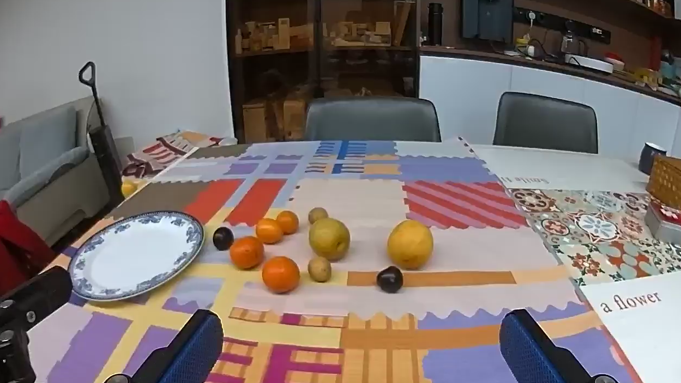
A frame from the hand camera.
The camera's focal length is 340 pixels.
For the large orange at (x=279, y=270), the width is 41 mm.
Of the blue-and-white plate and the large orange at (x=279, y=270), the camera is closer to the large orange.
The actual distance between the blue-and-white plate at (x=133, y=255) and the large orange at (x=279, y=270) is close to 242 mm.
